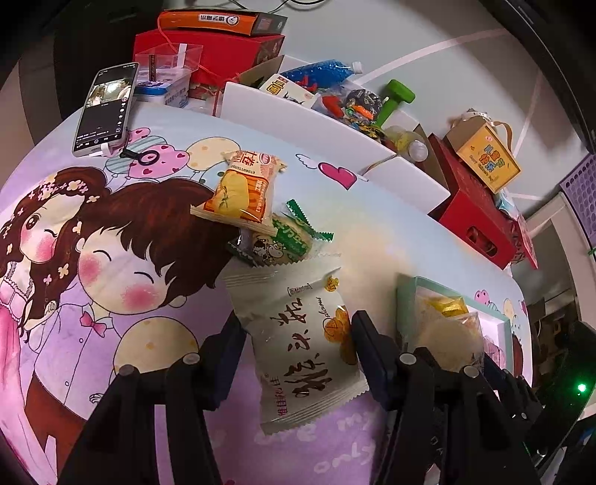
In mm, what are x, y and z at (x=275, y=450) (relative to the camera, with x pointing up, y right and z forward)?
(-144, -16, 125)

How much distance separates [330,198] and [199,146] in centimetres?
16.4

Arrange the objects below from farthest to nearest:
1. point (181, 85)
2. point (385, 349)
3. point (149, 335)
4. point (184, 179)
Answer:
point (181, 85) → point (184, 179) → point (149, 335) → point (385, 349)

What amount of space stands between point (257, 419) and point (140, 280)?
5.28 inches

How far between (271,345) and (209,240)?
11.6cm

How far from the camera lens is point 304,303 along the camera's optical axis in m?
0.11

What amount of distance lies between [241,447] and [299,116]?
0.38 meters

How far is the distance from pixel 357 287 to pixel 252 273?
0.428 feet

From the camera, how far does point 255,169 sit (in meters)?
0.18

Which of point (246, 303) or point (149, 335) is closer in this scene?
point (246, 303)

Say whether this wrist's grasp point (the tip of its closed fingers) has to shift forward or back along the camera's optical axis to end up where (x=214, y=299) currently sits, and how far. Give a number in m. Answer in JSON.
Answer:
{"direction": "forward", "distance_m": 0.032}

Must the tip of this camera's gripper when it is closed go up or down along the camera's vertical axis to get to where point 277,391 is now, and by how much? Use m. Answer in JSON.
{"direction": "down", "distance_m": 0.028}

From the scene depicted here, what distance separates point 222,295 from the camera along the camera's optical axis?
167 mm

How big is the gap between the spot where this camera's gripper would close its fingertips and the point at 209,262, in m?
0.09

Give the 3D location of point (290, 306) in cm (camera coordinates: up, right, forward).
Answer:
(-2.4, -0.3, 11.0)

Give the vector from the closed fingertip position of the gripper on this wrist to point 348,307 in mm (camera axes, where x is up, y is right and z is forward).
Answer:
(-11, 47, 70)

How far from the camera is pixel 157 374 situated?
68 millimetres

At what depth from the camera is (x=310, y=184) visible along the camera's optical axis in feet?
0.83

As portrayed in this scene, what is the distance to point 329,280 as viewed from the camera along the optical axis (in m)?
0.12

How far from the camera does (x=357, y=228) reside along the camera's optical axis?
24.8 centimetres

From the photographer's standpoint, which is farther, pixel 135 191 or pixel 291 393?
pixel 135 191

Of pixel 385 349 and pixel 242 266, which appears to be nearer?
pixel 385 349

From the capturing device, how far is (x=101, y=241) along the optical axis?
0.455ft

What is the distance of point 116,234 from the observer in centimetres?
14.8

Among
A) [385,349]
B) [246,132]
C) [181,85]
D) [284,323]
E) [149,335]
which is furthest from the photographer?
[181,85]

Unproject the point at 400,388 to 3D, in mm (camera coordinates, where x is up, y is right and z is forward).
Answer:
(-46, 37, 65)

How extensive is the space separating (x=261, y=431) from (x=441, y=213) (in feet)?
1.52
